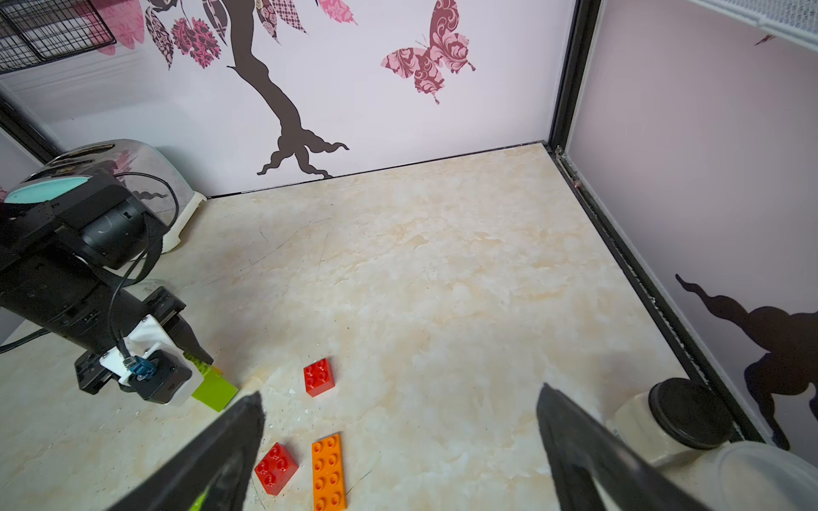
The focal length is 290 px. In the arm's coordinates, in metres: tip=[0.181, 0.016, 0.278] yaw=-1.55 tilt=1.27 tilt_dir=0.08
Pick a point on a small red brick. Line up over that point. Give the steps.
Small red brick: at (277, 467)
Spot straight below the gripper: (450, 510)
Offset right in the picture ~ -0.181 m
Offset up in the picture ~ 0.033 m
Picture right, in the arm's axes = (cos(yaw), sin(yaw)) = (cos(-1.55), sin(-1.55)) = (0.021, -1.000)
Picture up, in the arm's axes = (-sin(yaw), cos(yaw)) = (1.000, 0.021)
Move = offset right * picture right + offset up * picture up = -0.181 * (0.021, -1.000) + 0.033 * (1.000, 0.021) = (0.029, 0.182) m
Target = tip + move = (0.181, 0.016) + (0.029, 0.182) = (0.210, 0.198) m
Distance to move = sqrt(0.029**2 + 0.182**2) = 0.184 m
Already lined up (within 0.02 m)? 0.184 >= 0.02, so no
